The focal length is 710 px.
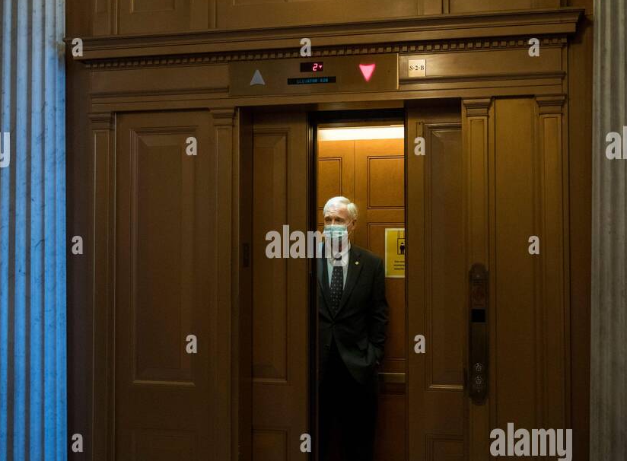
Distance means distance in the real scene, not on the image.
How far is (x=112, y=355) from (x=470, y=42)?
2.14 meters

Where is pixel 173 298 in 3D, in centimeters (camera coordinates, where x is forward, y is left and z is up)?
(331, 65, -32)

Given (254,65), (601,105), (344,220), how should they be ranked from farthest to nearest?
(344,220) → (254,65) → (601,105)

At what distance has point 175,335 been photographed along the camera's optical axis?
3.29m

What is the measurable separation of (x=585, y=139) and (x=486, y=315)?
0.83m

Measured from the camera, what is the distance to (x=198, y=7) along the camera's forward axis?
132 inches

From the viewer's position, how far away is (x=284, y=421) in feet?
10.8

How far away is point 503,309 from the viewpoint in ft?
9.85

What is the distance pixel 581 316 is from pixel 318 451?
1.39 m

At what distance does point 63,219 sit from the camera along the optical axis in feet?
10.8

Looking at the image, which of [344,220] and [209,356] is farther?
[344,220]

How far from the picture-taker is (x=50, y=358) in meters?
3.16

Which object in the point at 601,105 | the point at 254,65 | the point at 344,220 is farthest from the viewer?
the point at 344,220

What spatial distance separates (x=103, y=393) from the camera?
3.30m

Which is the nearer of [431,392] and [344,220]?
[431,392]

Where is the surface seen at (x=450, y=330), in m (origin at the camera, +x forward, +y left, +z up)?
(3.17, -0.61, -0.45)

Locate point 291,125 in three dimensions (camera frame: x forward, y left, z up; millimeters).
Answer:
(3399, 103, 490)

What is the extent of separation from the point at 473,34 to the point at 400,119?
746 millimetres

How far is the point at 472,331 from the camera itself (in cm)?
304

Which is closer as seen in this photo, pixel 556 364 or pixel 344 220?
pixel 556 364

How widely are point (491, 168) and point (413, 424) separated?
46.4 inches

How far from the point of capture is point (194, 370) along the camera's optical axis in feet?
10.7

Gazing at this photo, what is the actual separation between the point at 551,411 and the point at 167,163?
6.68 ft
